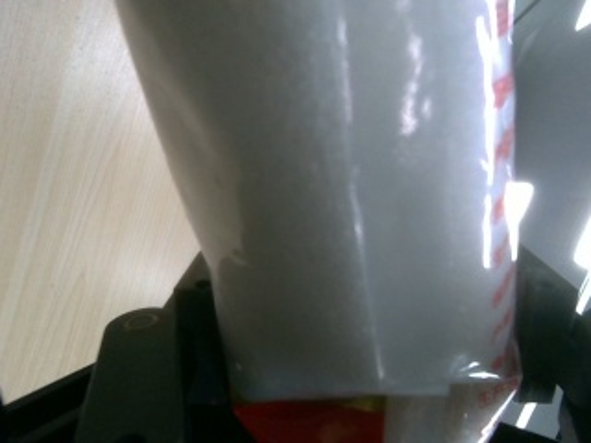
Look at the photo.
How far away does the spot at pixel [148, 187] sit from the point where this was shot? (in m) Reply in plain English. Measured from the camera, the spot at pixel [148, 187] is 0.257 m away.
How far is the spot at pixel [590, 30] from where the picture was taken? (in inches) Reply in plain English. From the viewpoint of this photo, the spot at pixel [590, 30] is 106.1 in away.
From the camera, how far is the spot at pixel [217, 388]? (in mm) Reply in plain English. In camera coordinates, the spot at pixel [217, 388] has a depth of 78 mm.
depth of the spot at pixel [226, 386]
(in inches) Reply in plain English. In this image, the depth of the spot at pixel [226, 386] is roughly 3.1 in.
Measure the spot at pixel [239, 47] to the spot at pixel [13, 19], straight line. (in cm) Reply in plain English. The 3D distance between the spot at pixel [239, 47] and the spot at pixel [13, 19] comes to 11.9 cm.
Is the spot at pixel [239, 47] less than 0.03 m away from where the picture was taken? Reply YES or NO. NO.
